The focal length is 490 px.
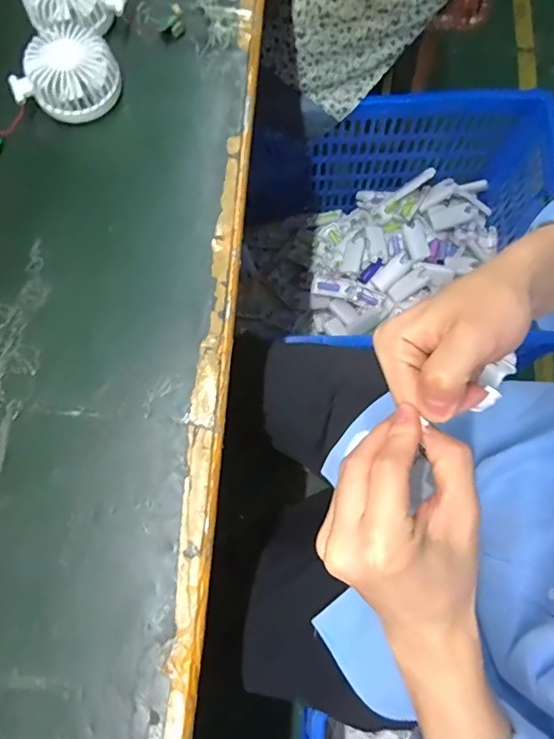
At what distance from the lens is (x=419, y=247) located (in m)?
1.032

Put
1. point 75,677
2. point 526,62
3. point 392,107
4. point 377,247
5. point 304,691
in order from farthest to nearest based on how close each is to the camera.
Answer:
point 526,62 > point 377,247 > point 392,107 > point 304,691 > point 75,677

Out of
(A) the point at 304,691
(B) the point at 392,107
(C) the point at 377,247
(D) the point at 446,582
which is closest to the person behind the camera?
(D) the point at 446,582

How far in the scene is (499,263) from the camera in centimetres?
27.9

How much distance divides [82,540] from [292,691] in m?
0.293

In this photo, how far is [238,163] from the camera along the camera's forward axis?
49.7 cm

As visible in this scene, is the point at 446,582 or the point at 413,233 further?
the point at 413,233

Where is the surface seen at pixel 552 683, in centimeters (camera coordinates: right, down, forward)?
(19.2, 21.9, 34.0)

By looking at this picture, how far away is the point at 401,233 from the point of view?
1.047 metres

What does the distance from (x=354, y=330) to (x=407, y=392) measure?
0.786 metres

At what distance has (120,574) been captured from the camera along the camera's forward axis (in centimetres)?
41.6

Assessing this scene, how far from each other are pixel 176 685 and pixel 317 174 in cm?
93.6

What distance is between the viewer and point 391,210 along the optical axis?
1084 millimetres

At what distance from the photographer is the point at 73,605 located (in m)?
0.404

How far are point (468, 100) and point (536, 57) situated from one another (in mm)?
630

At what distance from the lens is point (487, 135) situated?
924 mm

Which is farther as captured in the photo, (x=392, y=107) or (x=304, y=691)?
(x=392, y=107)

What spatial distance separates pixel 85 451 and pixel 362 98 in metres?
0.752

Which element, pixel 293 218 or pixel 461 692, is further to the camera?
pixel 293 218

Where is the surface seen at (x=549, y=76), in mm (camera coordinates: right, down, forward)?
(718, -772, 1294)

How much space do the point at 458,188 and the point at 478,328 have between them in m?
0.901

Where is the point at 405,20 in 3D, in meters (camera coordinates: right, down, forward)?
(0.197, -0.534, 0.750)

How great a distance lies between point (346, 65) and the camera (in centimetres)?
80.1
